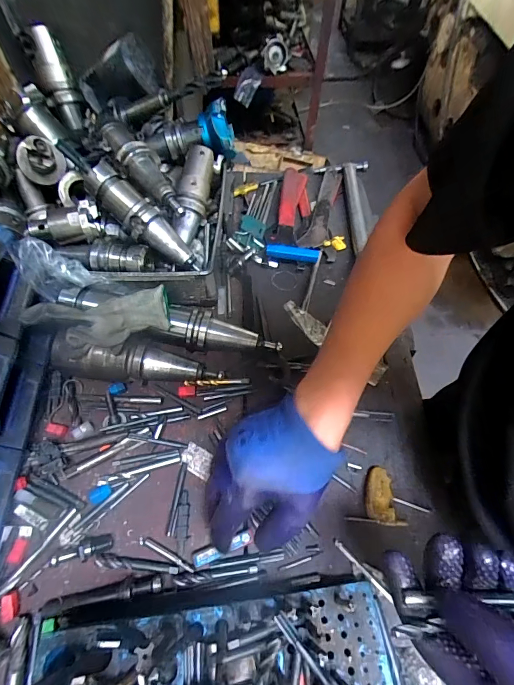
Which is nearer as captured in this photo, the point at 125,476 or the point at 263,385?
the point at 125,476

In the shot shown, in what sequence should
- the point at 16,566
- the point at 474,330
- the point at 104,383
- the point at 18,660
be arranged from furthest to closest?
the point at 474,330 → the point at 104,383 → the point at 16,566 → the point at 18,660

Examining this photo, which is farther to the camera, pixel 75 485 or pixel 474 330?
pixel 474 330

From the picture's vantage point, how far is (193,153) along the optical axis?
56.3 cm

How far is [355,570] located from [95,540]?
0.279 m

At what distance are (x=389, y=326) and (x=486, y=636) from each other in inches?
9.35

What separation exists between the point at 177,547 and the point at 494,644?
0.964 feet

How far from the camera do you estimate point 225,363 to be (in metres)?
0.506

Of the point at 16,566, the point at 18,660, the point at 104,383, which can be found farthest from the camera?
the point at 104,383

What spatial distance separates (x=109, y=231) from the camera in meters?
0.532

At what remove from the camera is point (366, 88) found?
2.188 meters

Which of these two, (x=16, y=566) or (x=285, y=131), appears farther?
(x=285, y=131)

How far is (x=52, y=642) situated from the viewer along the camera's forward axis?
29.9 centimetres

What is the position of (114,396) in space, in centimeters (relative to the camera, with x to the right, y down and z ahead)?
(-18.5, 7.0, 47.5)

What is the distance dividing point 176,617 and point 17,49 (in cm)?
80.9

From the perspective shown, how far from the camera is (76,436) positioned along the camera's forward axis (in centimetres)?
43.9

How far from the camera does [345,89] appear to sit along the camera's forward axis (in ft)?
7.134

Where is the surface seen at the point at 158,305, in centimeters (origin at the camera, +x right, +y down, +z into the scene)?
(-12.4, -4.7, 46.2)

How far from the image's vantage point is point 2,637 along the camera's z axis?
13.67 inches

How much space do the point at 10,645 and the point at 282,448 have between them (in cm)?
31.6

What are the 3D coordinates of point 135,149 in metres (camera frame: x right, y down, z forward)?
(-0.163, -0.260, 0.494)

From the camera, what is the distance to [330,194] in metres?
0.677

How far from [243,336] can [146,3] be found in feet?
1.833
